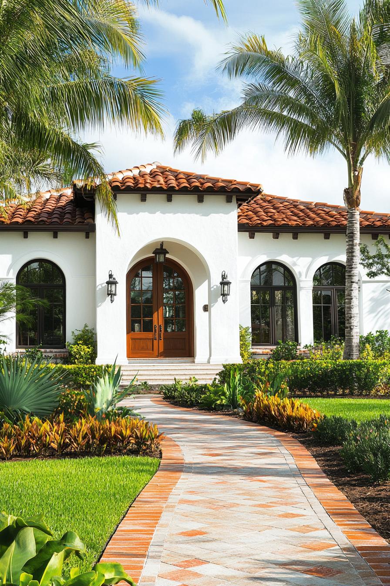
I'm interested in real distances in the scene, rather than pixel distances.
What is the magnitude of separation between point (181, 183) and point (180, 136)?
126cm

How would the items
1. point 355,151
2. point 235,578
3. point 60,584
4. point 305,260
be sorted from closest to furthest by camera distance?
point 60,584 < point 235,578 < point 355,151 < point 305,260

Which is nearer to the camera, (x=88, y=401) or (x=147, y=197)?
(x=88, y=401)

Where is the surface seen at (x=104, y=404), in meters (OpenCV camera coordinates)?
(-1.28, 1.57, 7.87)

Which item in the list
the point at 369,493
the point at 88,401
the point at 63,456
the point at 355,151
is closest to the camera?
the point at 369,493

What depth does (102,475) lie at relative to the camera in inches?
219

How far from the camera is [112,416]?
24.5 feet

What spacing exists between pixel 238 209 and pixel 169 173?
278 cm

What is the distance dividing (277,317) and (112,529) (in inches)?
537

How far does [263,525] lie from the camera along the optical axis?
4082 millimetres

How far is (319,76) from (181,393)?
26.5 ft

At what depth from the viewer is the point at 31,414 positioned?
25.4ft

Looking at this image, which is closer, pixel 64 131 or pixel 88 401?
pixel 88 401

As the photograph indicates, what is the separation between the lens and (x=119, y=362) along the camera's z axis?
14.7 meters

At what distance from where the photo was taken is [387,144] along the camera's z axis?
14.0 m

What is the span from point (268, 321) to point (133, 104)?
8.52 meters

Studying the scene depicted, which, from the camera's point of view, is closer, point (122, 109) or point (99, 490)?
point (99, 490)

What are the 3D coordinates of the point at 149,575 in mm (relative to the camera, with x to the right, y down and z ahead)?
(-256, 1589, 3133)

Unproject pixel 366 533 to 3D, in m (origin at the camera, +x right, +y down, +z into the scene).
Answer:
(1.19, 1.67, 3.86)

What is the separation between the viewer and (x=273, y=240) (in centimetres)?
1722

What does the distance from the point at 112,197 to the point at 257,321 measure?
628 centimetres

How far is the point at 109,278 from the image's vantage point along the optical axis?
14898 millimetres

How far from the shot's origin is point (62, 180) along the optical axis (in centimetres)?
1969
